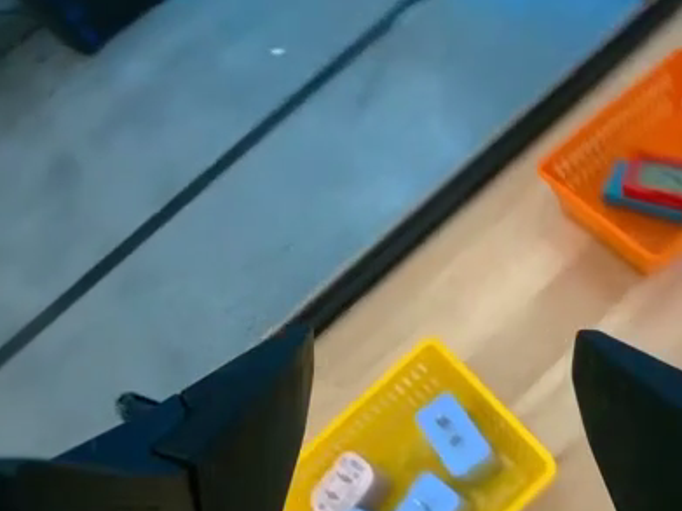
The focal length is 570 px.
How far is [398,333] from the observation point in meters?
0.44

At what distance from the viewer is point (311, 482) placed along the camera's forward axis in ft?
1.20

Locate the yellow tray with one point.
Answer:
[410, 475]

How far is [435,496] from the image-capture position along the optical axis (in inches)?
12.59

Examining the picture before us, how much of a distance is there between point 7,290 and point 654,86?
211.7 cm

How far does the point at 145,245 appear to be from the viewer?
1.87 metres

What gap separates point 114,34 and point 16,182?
0.80 metres

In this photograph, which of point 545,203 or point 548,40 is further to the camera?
point 548,40

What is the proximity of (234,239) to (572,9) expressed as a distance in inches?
49.72

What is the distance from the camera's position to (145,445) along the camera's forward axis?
0.06m

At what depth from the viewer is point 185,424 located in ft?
0.23

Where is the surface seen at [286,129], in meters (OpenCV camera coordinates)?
(-0.174, -0.415, 1.890)

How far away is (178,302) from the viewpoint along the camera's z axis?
1.69m

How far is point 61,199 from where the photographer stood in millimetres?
2145

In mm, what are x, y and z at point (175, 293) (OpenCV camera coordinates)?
(-484, 113, 1715)

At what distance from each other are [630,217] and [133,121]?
2133 mm

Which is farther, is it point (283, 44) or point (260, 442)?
point (283, 44)

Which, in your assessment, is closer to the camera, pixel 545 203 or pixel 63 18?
pixel 545 203
